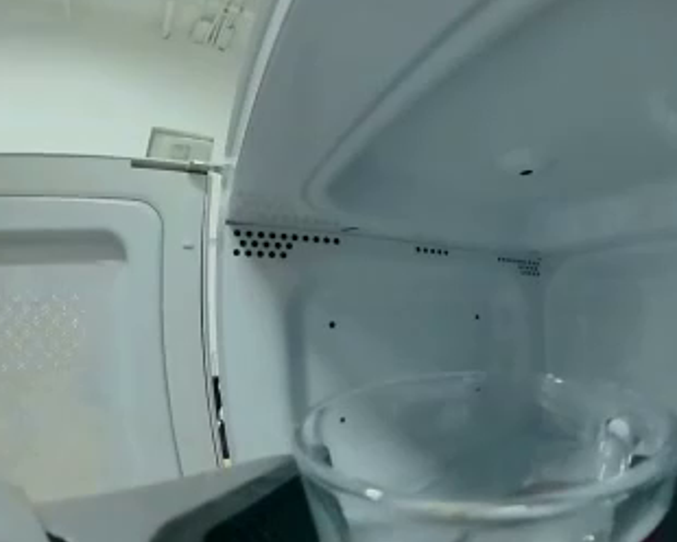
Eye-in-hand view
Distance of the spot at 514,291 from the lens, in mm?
262
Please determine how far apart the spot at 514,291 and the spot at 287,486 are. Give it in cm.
25.5
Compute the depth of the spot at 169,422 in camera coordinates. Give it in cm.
16.9
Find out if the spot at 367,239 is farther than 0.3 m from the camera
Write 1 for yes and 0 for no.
0
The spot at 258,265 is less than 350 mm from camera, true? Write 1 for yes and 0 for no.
1
